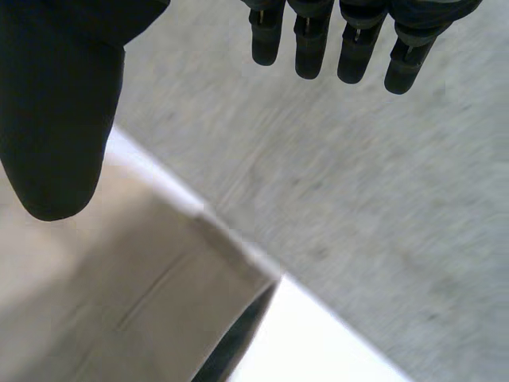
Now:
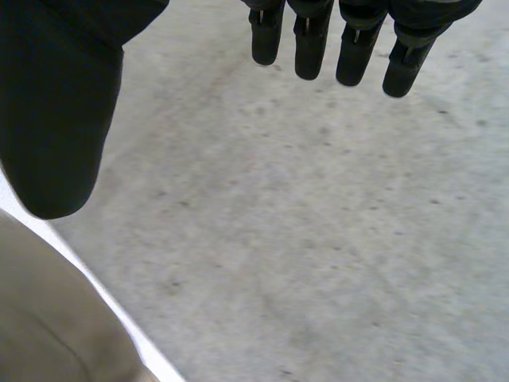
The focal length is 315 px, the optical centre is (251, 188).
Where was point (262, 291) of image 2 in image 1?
[400, 250]
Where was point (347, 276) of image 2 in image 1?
[485, 229]
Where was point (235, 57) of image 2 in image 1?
[338, 47]
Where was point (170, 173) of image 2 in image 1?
[302, 163]
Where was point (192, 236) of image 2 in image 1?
[330, 211]
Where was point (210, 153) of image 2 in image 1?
[332, 140]
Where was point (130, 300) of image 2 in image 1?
[291, 265]
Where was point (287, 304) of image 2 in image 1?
[425, 259]
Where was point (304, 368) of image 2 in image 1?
[449, 312]
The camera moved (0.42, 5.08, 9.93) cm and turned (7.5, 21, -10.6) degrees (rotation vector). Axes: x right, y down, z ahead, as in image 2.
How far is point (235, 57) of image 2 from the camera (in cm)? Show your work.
Match in image 1: (338, 47)
Lens distortion: small
With the camera's turn undone = (338, 47) rotated by (-7.5, -21, 10.6) degrees = (238, 105)
Disparity in y = 105 - 57 = 48 px
Pixels from centre = 105 - 188 = -83 px
Depth = (focal length * move down - pixels from centre * move ahead) / disparity = (315 * 5.08 - (-83) * 9.93) / 48 = (1600.2 - (-824.19)) / 48 = 2424.39 / 48 = 50.5 cm
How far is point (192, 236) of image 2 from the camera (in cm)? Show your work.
Match in image 1: (330, 211)
Lens distortion: small
With the camera's turn undone = (330, 211) rotated by (-7.5, -21, 10.6) degrees = (204, 256)
Disparity in y = 256 - 236 = 20 px
Pixels from centre = 256 - 188 = 68 px
Depth = (focal length * move down - pixels from centre * move ahead) / disparity = (315 * 5.08 - 68 * 9.93) / 20 = (1600.2 - 675.24) / 20 = 924.96 / 20 = 46.2 cm
